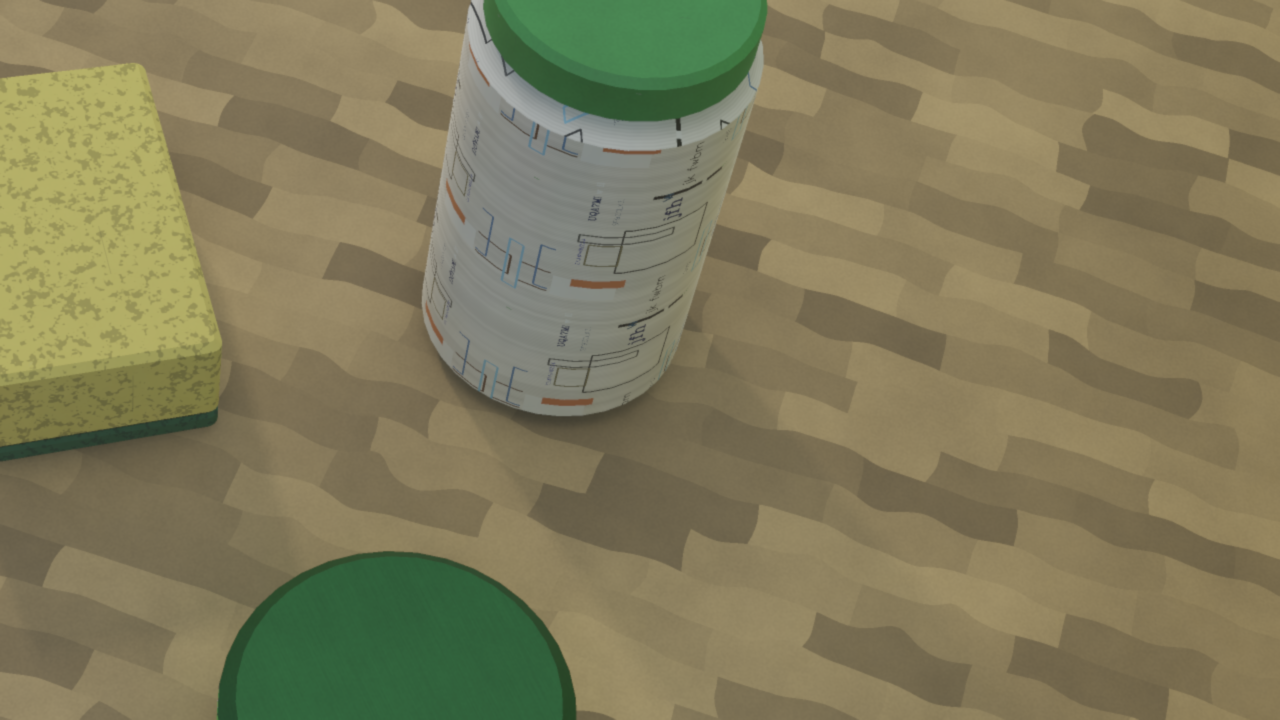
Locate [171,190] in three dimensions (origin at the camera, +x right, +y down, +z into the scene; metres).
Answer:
(-0.125, -0.045, 0.636)

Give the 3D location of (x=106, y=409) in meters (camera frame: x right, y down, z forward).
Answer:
(-0.138, 0.013, 0.615)

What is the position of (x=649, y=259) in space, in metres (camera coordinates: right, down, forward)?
(0.002, -0.025, 0.603)

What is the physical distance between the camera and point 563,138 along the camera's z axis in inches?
22.22

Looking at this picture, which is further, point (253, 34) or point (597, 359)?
point (253, 34)

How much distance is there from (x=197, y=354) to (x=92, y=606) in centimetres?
6.9

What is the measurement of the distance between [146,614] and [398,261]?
0.443ft

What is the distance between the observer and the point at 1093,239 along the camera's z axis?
73.4 centimetres

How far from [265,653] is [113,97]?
0.581ft

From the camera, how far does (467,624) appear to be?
0.574 metres

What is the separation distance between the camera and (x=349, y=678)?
0.560 m

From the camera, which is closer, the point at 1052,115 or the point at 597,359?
the point at 597,359

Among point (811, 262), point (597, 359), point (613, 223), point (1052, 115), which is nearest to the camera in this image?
point (613, 223)

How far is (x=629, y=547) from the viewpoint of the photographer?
25.10 inches

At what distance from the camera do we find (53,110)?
645 mm

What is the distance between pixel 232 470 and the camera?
2.067 ft

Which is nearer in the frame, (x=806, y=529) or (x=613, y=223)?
(x=613, y=223)

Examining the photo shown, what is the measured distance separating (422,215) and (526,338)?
8.3 centimetres

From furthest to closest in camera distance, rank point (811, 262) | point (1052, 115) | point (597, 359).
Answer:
point (1052, 115) → point (811, 262) → point (597, 359)

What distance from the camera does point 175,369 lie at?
2.002ft

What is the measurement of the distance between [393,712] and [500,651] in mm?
31

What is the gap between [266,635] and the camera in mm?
563

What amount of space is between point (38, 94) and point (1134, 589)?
0.330m
